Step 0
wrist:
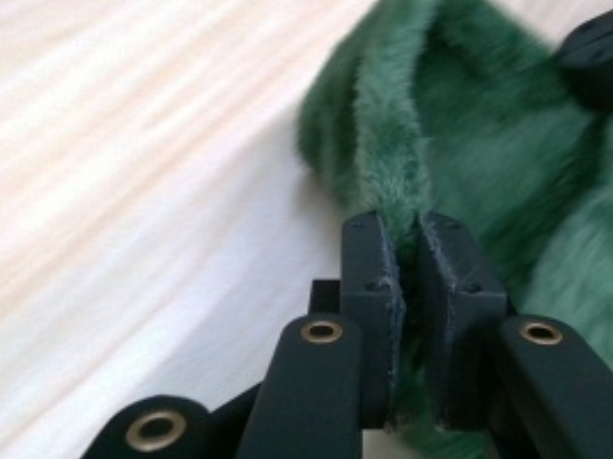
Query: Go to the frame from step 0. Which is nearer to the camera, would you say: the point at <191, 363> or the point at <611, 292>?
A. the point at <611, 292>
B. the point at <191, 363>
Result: A. the point at <611, 292>
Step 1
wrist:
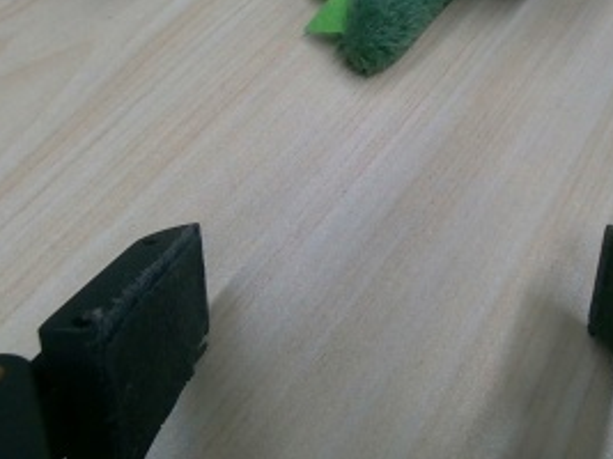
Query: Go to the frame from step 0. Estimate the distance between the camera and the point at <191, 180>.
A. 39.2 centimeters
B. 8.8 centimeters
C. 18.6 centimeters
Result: C. 18.6 centimeters
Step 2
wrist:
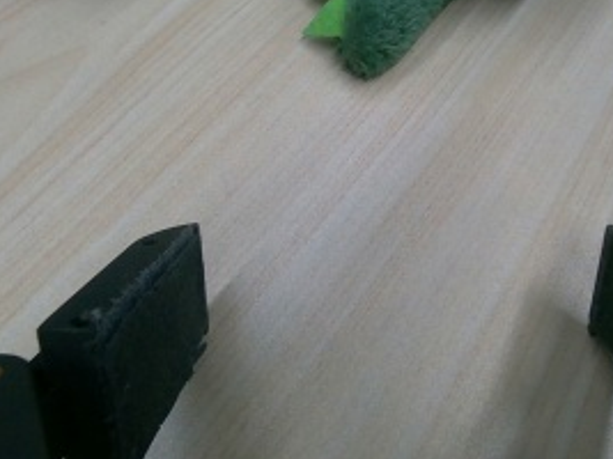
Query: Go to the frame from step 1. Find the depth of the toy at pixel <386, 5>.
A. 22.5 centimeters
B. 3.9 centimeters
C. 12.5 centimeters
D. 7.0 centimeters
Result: C. 12.5 centimeters
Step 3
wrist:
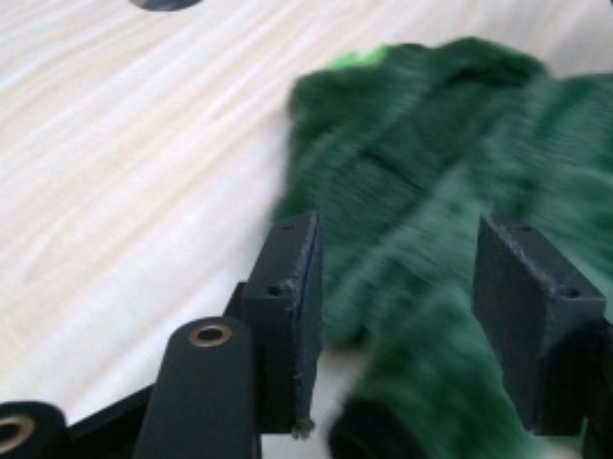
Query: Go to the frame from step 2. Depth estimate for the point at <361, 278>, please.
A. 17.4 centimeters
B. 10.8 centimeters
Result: B. 10.8 centimeters
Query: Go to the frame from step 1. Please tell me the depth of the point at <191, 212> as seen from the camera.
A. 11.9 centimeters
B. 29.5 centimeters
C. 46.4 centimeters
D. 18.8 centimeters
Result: A. 11.9 centimeters
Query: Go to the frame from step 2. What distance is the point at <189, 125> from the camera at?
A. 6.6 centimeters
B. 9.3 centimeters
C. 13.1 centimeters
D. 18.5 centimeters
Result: C. 13.1 centimeters
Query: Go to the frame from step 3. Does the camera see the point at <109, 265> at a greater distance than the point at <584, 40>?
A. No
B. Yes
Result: A. No
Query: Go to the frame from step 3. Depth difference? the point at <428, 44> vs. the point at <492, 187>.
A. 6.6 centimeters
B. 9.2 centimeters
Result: B. 9.2 centimeters
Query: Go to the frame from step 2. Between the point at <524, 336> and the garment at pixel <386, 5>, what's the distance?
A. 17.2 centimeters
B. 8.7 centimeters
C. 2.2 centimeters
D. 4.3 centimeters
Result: B. 8.7 centimeters
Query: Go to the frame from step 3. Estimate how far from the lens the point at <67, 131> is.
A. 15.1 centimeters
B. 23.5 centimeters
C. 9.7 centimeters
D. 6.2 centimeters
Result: B. 23.5 centimeters
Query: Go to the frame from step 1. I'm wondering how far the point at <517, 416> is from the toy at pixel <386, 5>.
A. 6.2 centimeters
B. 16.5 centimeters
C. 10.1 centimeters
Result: C. 10.1 centimeters
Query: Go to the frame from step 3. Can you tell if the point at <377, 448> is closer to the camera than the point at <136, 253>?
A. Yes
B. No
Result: A. Yes
